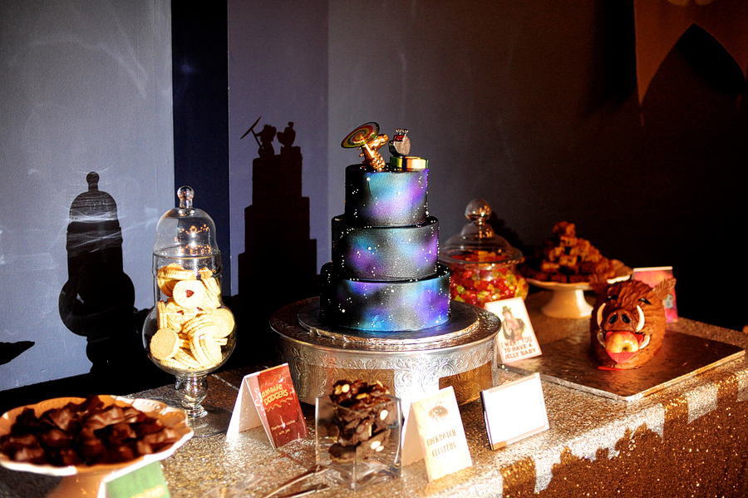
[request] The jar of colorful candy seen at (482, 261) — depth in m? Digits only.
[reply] 2.41
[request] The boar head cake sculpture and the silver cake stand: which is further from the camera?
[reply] boar head cake sculpture
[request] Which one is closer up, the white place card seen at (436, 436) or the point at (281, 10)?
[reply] white place card seen at (436, 436)
